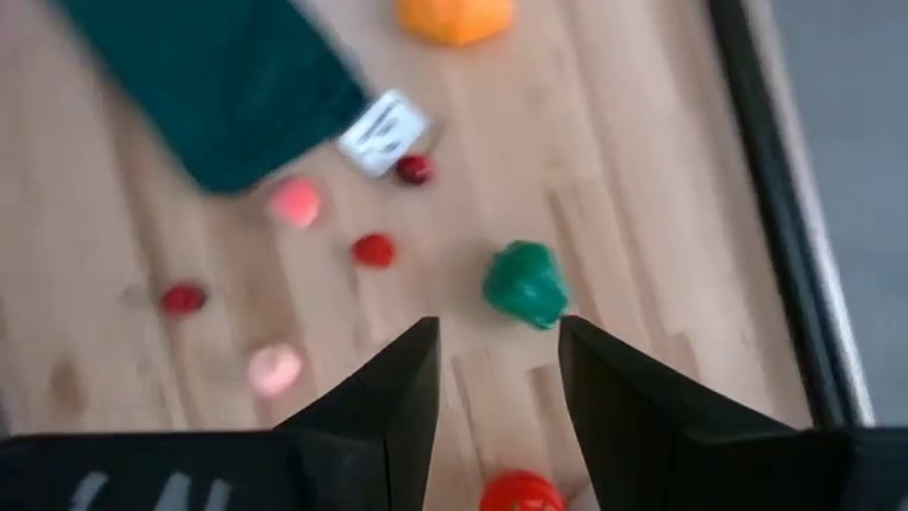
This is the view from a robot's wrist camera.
> If I wanted my jaws lined up with the green toy pepper at <525, 288>, how far would I slide sideways?
a. right: 2.5 cm
b. left: 2.5 cm
a
> Tell me the along-axis distance from the gripper's tips to the green toy pepper at <525, 288>.
a. 25.0 cm
b. 42.9 cm
c. 14.6 cm
d. 8.5 cm
c
